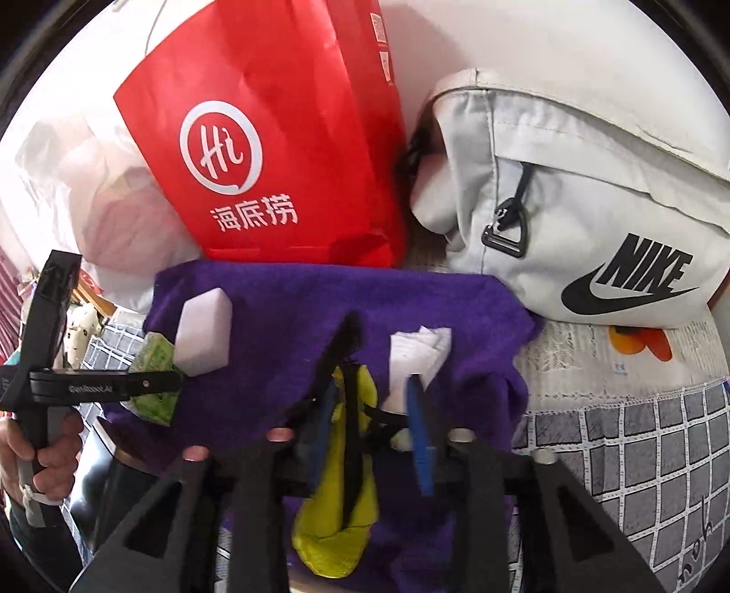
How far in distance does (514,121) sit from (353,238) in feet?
0.477

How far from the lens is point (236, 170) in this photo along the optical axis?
179 mm

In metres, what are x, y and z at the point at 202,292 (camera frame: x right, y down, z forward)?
(-0.189, -0.020, 0.277)

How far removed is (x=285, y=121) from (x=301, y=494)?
0.193m

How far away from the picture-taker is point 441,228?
0.207 meters

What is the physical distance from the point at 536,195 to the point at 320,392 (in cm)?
16.5

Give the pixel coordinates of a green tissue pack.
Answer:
(158,355)

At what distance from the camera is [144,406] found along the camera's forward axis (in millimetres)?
177

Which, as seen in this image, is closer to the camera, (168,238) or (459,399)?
(459,399)

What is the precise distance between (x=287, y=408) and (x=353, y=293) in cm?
10.5

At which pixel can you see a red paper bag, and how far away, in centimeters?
[283,137], 15.4 centimeters

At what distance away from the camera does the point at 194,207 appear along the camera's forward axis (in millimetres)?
223

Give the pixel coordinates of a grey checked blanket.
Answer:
(639, 447)

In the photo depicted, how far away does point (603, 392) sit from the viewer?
149 mm

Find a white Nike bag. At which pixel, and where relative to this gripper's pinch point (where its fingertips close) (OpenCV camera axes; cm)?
(593, 205), offset (13.5, -10.0, -0.7)

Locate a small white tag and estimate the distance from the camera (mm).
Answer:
(420, 351), 188 mm

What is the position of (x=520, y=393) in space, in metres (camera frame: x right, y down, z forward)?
(0.088, 0.049, 0.144)

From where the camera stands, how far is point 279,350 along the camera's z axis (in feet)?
0.744

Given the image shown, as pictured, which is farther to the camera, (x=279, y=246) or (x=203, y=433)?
(x=279, y=246)

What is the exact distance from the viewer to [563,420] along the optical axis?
14.6 cm

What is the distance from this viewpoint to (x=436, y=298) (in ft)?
0.671

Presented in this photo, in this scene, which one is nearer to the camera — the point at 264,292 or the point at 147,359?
the point at 147,359

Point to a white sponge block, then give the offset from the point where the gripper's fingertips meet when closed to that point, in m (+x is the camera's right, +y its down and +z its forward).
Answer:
(203,333), offset (-0.148, -0.016, 0.087)
